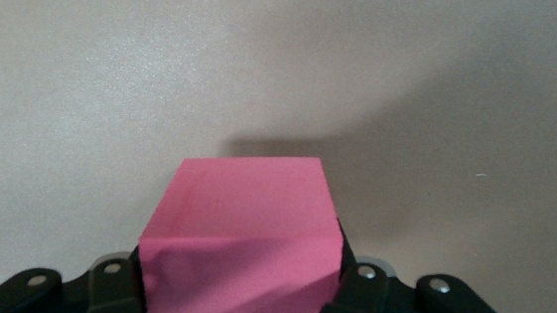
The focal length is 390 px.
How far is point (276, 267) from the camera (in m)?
0.113
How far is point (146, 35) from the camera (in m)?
0.193
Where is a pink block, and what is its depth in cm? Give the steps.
Position in the image: (242, 238)
Endpoints: (139, 245), (342, 245)
Span in pixels = 342 - 139 = 203 px
Real span ≈ 5.9 cm
Distance = focal length · real span / span in pixels = 390 · 5.9 / 203 = 11.3 cm
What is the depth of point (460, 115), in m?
0.193
